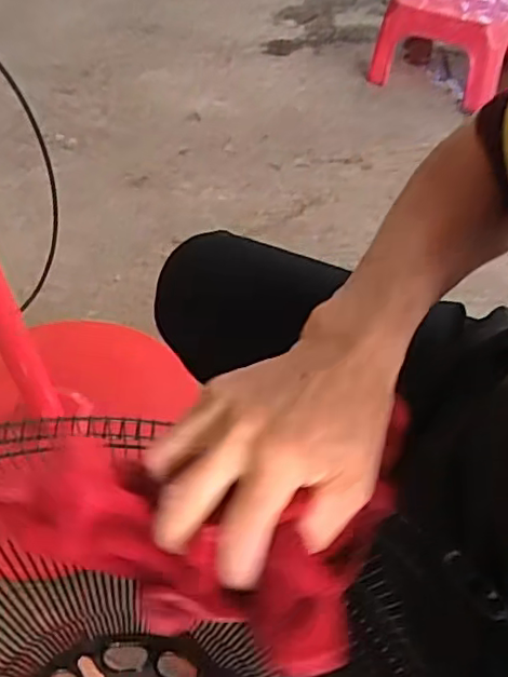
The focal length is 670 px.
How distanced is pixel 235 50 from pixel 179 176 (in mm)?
596

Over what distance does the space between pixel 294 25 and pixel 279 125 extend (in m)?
0.477

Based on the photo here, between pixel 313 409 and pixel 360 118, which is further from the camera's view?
pixel 360 118

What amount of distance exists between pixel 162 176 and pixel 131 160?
108 millimetres

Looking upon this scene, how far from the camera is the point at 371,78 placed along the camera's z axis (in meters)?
1.635

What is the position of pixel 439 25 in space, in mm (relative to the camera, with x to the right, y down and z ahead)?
(401, -678, 1493)

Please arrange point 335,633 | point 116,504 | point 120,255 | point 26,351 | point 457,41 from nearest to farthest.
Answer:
point 335,633, point 116,504, point 26,351, point 120,255, point 457,41

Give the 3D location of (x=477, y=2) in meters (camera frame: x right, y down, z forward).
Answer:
(0.483, -0.727, 1.495)

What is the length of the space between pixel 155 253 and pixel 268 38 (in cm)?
92.7

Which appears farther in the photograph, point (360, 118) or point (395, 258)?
point (360, 118)

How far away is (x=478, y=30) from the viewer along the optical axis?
1.515 m

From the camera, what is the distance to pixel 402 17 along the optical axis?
4.873 ft

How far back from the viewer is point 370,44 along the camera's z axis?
5.906 ft

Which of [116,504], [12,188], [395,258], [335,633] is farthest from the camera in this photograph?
[12,188]

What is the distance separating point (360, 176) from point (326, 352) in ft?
3.743

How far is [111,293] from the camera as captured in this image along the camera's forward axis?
46.26 inches

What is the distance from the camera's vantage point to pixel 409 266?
370 mm

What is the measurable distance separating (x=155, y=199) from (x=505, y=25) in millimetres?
836

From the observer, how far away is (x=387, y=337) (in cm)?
33.3

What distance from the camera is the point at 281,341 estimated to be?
2.036ft

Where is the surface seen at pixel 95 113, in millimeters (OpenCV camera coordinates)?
(-364, -516, 1573)

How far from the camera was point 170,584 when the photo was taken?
1.005 feet

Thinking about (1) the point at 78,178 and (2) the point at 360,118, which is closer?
(1) the point at 78,178
